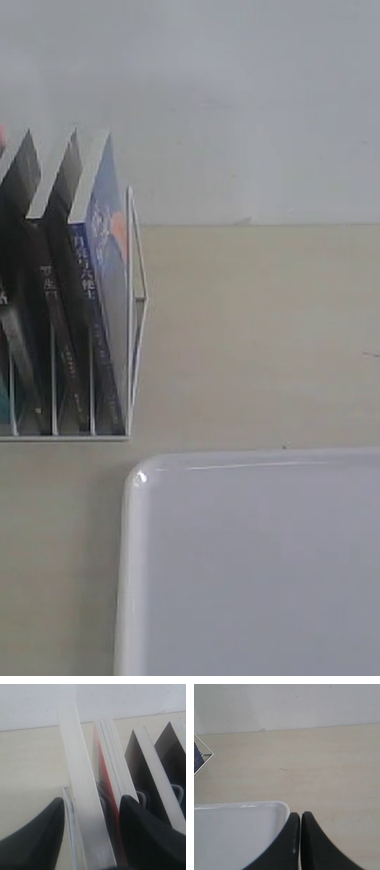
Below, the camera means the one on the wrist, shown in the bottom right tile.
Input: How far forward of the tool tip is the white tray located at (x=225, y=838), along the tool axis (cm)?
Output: about 17.2 centimeters
